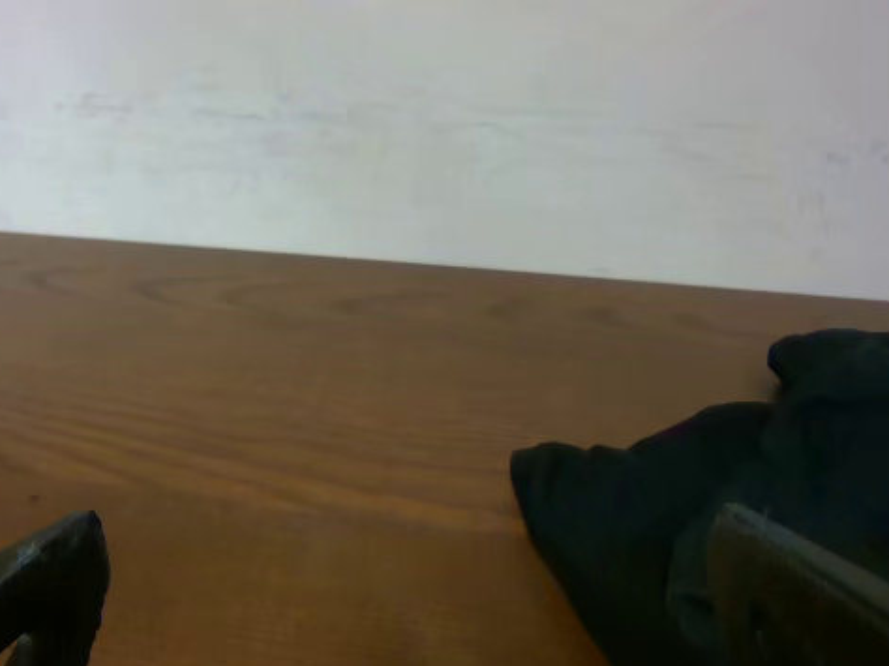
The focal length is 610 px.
the dark fabric @ (867, 460) lateral position vs fingertips = 9 inches to the right
